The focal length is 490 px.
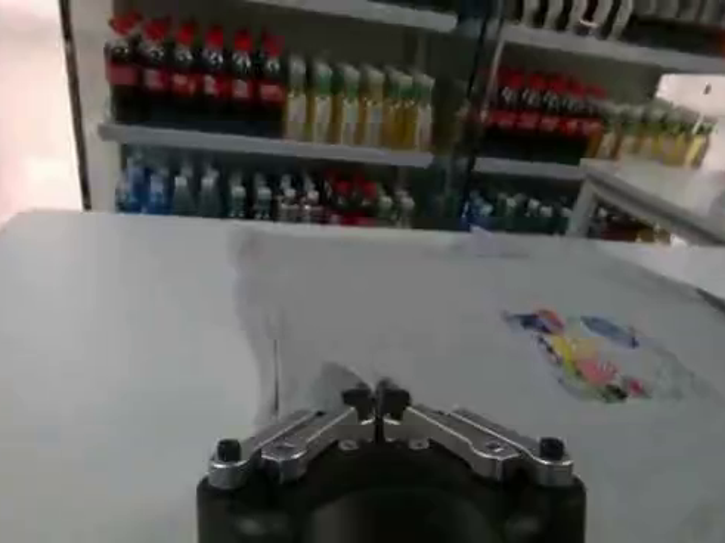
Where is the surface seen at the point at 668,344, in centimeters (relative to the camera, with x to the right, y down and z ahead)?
(31.5, 7.5, 50.9)

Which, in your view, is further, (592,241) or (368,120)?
(368,120)

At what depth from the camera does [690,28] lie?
1.527 m

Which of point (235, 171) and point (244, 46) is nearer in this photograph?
point (244, 46)

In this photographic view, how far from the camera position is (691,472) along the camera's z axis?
350 millimetres

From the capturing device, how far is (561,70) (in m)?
1.748

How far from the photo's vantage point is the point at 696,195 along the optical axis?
3.921 feet

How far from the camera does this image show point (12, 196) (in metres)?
1.776

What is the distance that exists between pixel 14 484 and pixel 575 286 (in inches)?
22.58

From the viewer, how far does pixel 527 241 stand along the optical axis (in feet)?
2.353

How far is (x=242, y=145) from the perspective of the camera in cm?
129.0

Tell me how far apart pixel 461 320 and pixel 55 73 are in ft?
5.787

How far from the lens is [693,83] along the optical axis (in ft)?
6.066

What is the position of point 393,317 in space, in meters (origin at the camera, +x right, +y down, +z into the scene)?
(0.030, 0.045, 0.475)

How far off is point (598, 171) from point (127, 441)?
135.0 centimetres

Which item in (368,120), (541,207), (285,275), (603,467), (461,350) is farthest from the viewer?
(541,207)

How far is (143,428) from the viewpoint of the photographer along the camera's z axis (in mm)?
308

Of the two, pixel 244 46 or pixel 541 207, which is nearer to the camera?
pixel 244 46

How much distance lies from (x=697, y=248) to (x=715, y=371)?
426 mm

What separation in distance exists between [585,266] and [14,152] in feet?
6.299

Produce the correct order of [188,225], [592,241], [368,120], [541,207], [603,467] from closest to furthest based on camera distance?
[603,467]
[188,225]
[592,241]
[368,120]
[541,207]

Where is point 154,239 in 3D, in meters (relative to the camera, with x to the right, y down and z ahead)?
(-0.238, -0.036, 0.549)

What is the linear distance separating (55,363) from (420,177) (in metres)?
1.301
